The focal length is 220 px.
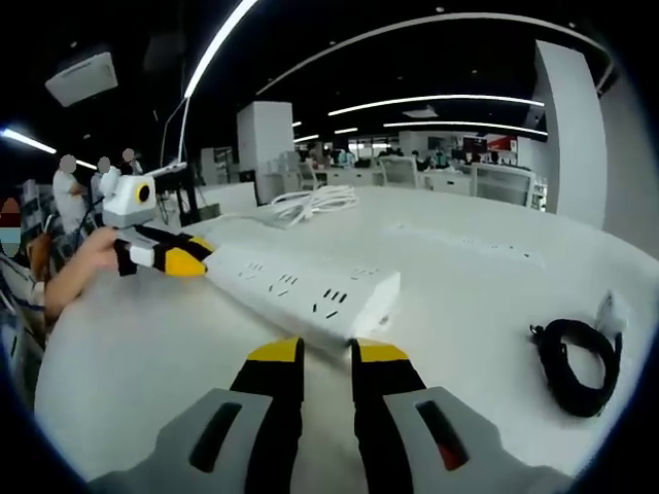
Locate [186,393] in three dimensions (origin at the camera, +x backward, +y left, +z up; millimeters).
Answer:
(-88, 87, -91)

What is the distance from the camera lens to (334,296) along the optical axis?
141 millimetres

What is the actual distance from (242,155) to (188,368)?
4.658 metres

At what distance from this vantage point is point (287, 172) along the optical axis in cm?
332.7

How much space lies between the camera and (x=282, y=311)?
14.9 centimetres

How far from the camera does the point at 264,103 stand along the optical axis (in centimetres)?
345.3

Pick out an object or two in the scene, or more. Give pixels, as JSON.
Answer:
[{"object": "coiled black cable", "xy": [577, 364]}]

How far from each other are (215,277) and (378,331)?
0.560 ft

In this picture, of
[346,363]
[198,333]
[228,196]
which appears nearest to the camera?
[346,363]

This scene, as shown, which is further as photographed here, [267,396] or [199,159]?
[199,159]

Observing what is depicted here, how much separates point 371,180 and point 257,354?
2.461 meters

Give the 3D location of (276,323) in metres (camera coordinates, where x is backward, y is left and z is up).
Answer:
(-0.157, 0.041, -0.061)

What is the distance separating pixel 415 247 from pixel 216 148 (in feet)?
17.801

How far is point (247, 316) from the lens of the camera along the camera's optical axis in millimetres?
169

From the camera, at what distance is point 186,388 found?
92 mm

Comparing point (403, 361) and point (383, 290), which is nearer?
point (403, 361)

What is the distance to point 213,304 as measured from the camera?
18.3 cm

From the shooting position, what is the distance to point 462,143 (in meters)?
3.505
